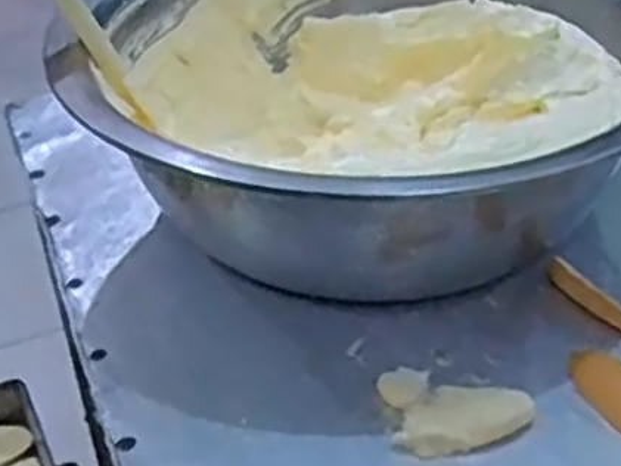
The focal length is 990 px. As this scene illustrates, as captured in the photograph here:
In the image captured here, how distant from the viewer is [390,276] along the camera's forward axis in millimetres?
695

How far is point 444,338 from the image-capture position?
0.683 meters

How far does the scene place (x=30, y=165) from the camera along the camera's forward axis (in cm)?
88.5

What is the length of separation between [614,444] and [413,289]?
175 millimetres

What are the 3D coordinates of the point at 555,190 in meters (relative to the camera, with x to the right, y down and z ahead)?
(0.163, -0.028, 0.656)

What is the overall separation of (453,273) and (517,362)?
0.249 ft

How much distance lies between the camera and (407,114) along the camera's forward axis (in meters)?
0.753

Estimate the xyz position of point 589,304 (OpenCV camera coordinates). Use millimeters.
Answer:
(194, 50, 687)

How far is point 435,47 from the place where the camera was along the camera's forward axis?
0.883 meters

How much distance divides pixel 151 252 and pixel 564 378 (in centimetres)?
32.8

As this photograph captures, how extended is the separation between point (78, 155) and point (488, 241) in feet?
1.324

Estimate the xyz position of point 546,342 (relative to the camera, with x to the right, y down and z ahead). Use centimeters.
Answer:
(16.0, 7.5, 67.2)

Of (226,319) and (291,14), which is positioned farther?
(291,14)

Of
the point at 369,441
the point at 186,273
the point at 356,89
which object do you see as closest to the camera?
the point at 369,441

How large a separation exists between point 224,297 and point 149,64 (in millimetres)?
225

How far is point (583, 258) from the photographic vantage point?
743mm

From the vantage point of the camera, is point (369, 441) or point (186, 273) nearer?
point (369, 441)

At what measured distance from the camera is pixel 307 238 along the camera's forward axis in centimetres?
68.2

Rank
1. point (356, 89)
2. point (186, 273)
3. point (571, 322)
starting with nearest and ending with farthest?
point (571, 322)
point (186, 273)
point (356, 89)

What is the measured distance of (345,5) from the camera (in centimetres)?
94.5

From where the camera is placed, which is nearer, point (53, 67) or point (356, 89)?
point (53, 67)

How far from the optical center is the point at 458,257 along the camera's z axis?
0.681 metres

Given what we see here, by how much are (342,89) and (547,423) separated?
0.417m
